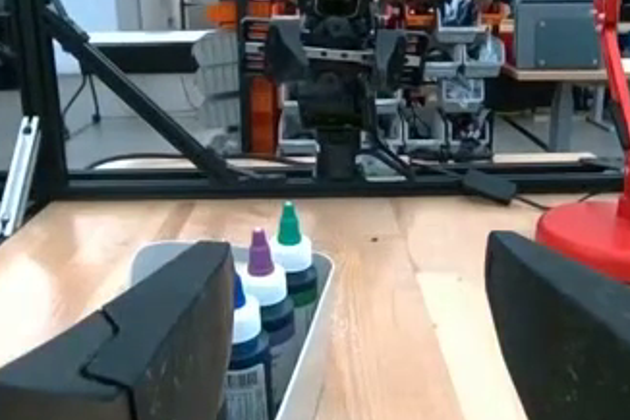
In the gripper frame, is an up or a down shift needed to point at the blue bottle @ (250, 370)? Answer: Shift down.
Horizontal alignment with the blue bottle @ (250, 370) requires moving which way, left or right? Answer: Hmm, left.
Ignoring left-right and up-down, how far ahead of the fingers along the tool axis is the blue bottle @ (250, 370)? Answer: The blue bottle @ (250, 370) is 145 mm ahead.
